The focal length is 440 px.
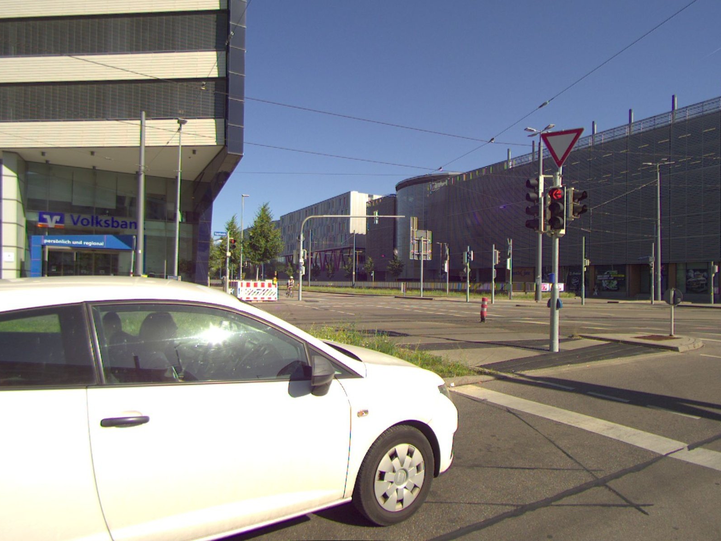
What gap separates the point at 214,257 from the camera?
53392 mm

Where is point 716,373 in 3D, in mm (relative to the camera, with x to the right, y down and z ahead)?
(5603, 1569, 7230)

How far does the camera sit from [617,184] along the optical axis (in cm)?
6727

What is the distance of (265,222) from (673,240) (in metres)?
52.7

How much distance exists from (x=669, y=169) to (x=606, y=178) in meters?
8.42

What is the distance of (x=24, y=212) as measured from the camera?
28.1 metres

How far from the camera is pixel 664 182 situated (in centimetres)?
5936

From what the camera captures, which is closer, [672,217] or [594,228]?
[672,217]

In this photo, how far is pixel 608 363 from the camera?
306 inches

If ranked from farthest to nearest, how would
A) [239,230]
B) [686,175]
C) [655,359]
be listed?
[686,175]
[239,230]
[655,359]

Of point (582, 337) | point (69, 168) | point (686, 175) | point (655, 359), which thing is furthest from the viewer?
point (686, 175)

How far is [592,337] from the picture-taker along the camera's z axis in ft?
35.1

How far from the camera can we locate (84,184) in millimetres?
29893

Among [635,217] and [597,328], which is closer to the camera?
[597,328]

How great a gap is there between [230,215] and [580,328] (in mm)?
37904

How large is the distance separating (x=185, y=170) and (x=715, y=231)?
195ft

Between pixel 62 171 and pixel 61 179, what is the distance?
1.77ft

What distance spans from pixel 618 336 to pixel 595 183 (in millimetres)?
64721

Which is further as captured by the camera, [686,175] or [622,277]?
[622,277]

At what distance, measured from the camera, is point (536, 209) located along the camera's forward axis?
913 centimetres

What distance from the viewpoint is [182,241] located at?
37.5 m

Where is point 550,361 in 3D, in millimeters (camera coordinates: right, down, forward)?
(3263, 1504, 7784)

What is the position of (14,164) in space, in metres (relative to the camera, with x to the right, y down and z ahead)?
(-20.97, -6.14, 26.05)
